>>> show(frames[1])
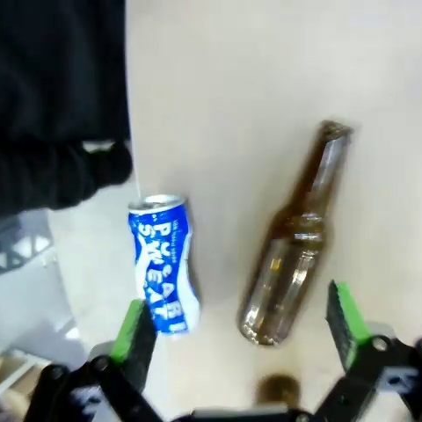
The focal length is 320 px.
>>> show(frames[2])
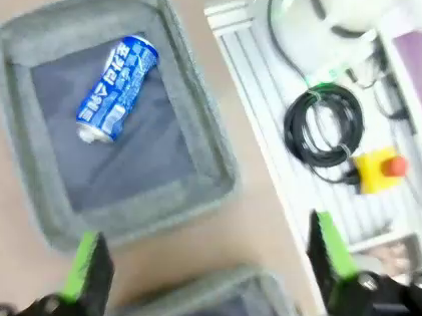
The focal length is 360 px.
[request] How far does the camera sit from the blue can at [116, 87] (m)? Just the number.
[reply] 0.417
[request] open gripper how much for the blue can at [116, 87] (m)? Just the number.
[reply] 0.050
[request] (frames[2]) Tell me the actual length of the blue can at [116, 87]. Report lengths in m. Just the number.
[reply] 0.140
